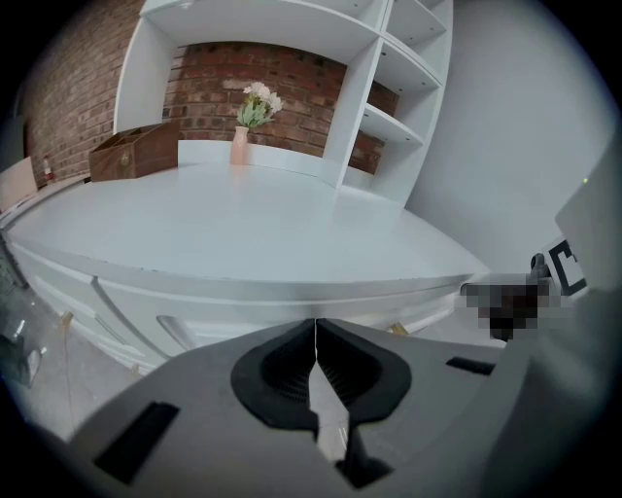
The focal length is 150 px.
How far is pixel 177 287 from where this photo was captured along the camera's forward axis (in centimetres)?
6.2

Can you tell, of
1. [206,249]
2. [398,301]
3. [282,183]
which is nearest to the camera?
[206,249]

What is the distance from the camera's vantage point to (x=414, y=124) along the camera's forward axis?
389mm

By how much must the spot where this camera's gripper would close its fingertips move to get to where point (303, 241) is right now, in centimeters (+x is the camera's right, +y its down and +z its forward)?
(-1.5, -5.8, 1.6)

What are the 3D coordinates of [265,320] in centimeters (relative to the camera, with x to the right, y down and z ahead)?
(-3.6, 5.6, 10.3)

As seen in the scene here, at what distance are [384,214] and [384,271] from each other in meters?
0.20

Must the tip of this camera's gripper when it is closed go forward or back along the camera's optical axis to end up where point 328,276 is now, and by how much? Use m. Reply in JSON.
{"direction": "back", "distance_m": 0.022}

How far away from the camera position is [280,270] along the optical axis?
8.2cm

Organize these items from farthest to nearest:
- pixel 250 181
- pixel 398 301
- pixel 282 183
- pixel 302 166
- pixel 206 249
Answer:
pixel 302 166 → pixel 282 183 → pixel 250 181 → pixel 398 301 → pixel 206 249

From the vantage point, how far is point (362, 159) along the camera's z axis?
654 millimetres

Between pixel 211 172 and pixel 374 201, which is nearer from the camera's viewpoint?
pixel 211 172

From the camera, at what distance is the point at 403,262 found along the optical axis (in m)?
0.13

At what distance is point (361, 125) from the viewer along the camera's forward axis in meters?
0.45

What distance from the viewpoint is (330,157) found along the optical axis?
462 millimetres

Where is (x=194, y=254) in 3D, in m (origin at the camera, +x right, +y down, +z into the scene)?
(-0.071, 0.004, 0.075)

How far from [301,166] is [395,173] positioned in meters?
0.38

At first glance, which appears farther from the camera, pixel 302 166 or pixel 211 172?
pixel 302 166

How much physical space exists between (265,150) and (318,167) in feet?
0.73

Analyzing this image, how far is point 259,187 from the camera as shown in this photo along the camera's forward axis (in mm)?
224

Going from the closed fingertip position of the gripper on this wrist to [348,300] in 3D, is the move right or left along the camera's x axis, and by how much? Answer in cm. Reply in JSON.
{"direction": "right", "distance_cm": 2.0}

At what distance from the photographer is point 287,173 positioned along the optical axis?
18.16 inches

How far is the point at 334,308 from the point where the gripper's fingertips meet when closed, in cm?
1.1

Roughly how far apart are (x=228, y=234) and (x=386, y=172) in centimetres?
66.8

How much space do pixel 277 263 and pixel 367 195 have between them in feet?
1.40

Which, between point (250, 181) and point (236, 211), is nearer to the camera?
point (236, 211)

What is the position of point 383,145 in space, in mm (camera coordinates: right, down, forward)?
(365, -526, 623)

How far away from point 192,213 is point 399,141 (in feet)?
2.27
